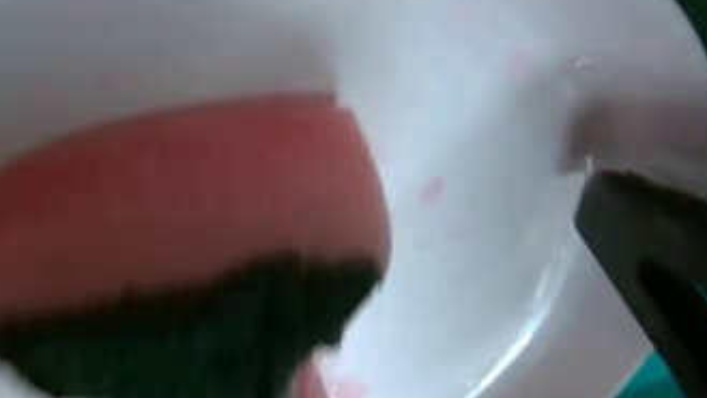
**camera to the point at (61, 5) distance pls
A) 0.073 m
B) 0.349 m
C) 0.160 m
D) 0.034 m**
A

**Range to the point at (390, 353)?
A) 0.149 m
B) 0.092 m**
A

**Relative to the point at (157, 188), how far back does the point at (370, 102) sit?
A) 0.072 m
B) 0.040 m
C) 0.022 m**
C

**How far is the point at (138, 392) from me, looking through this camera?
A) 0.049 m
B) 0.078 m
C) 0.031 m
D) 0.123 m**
B

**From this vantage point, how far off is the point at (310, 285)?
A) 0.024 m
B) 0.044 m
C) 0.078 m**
C

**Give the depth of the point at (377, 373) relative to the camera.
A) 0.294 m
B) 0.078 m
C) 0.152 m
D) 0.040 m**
C

